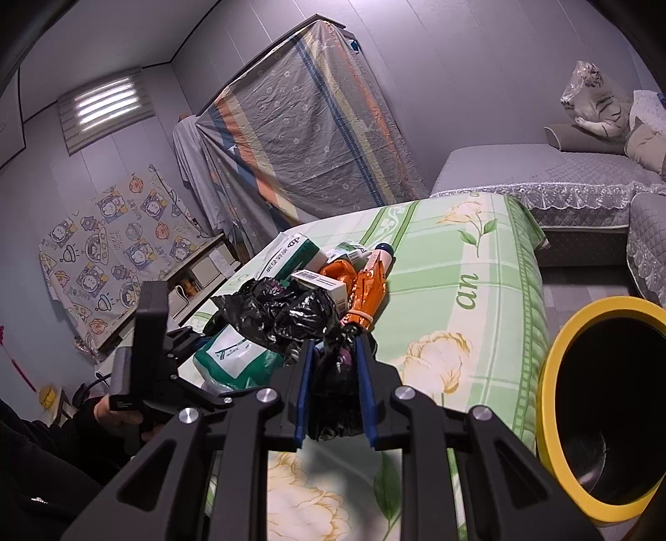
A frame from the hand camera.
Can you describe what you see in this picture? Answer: A gripper reaches toward a pile of black plastic, green and white packages and orange items on a floral-covered table, with a yellow-rimmed bin to the right and a sofa and cloth-draped furniture in the background.
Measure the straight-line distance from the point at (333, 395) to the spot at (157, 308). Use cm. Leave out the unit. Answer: 14.5
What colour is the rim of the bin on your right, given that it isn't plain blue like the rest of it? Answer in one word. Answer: Yellow
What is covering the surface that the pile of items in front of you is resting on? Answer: The items are resting on a green and white cloth with a checked and floral pattern.
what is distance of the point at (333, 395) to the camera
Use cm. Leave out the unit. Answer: 10.9
